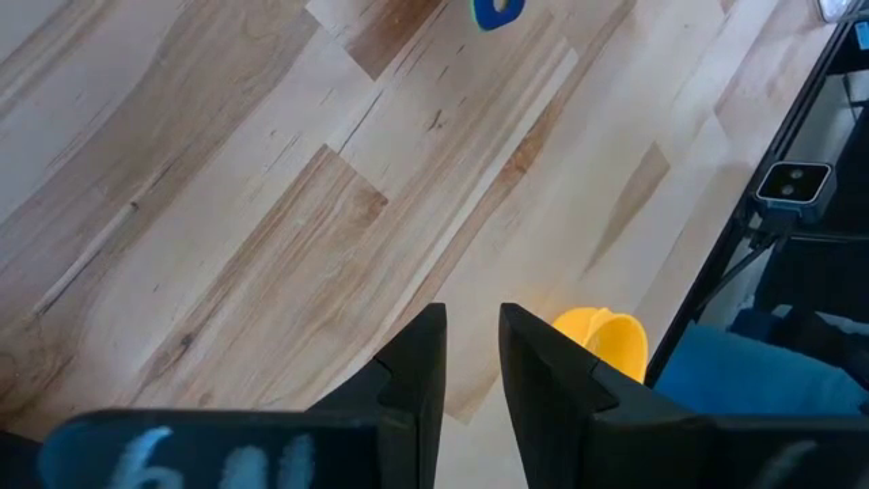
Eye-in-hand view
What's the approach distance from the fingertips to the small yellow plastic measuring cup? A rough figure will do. Around 6 inches
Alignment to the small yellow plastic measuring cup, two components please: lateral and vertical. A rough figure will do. 4 inches right / 4 inches down
